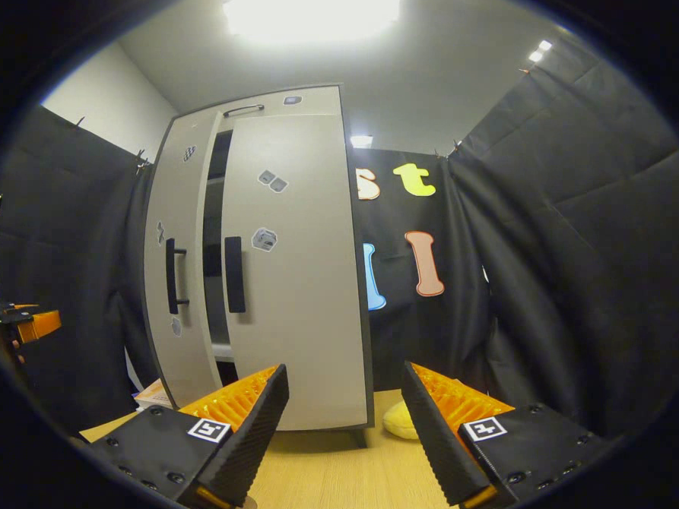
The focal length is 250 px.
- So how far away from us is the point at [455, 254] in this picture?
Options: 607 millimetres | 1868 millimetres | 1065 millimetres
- 1065 millimetres
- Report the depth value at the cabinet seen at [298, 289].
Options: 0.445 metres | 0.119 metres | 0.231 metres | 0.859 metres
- 0.445 metres
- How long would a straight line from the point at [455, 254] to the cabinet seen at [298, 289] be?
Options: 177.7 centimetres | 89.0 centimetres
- 89.0 centimetres
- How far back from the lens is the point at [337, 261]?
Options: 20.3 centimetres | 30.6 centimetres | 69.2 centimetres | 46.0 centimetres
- 46.0 centimetres
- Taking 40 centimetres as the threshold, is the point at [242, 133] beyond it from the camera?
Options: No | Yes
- Yes
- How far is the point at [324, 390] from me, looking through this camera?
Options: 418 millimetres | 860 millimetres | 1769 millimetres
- 418 millimetres
